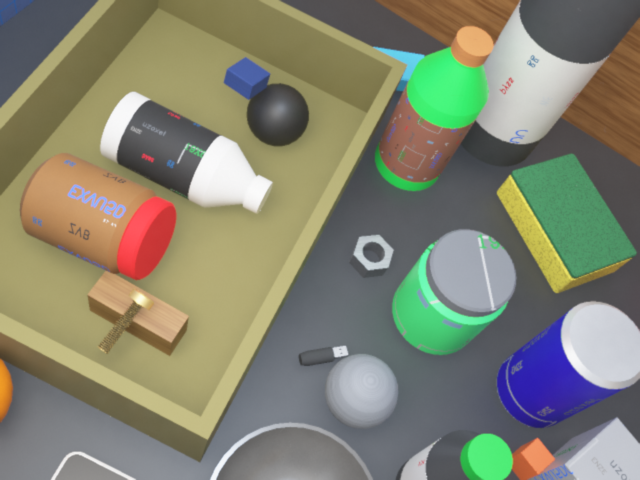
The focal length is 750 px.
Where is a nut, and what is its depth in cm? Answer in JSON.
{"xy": [375, 247], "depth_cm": 66.6}
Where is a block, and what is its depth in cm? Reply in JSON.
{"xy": [146, 323], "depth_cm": 56.4}
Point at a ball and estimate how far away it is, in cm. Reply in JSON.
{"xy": [361, 391], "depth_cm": 55.3}
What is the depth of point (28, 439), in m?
0.54
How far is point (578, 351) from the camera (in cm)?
52.8
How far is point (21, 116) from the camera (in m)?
0.59
